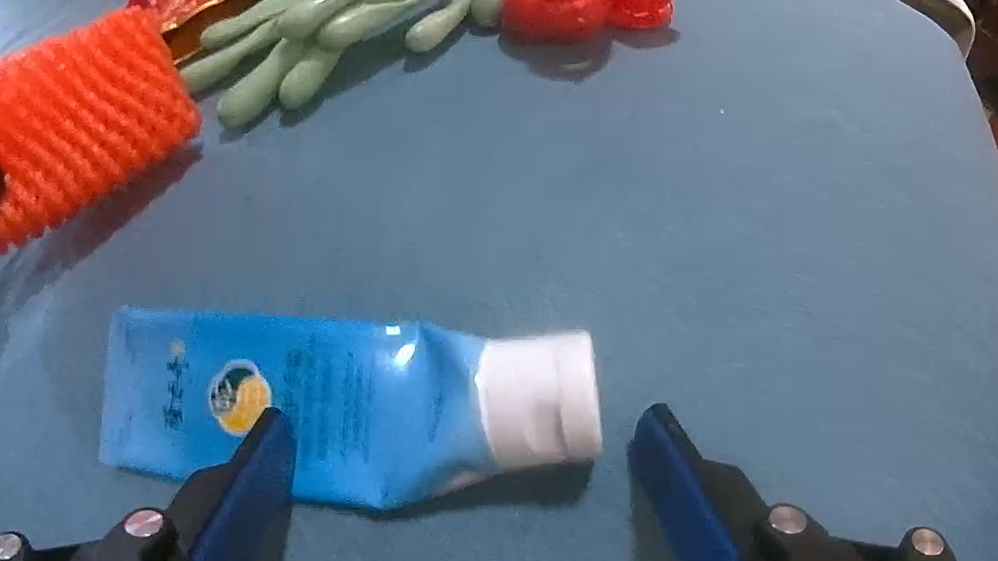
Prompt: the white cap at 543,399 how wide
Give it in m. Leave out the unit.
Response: 0.024

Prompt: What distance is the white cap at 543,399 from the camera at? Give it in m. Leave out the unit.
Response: 0.106

